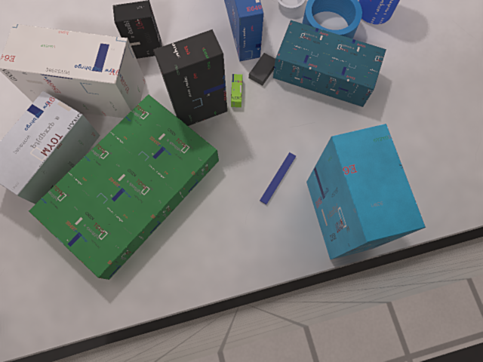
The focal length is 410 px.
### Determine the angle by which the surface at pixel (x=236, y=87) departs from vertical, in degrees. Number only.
90

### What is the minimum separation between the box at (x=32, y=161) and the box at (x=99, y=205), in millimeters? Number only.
12

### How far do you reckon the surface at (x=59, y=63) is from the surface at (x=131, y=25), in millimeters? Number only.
129

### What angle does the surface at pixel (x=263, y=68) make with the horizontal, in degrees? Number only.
0

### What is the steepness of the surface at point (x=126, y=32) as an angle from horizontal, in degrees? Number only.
90

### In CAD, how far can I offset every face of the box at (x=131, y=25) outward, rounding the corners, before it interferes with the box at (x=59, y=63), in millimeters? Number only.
37

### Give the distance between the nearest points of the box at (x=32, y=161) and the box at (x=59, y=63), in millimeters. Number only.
7

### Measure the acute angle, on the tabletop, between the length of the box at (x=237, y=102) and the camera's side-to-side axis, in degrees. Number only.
88

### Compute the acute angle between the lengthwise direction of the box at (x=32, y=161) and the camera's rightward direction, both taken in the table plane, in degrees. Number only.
58

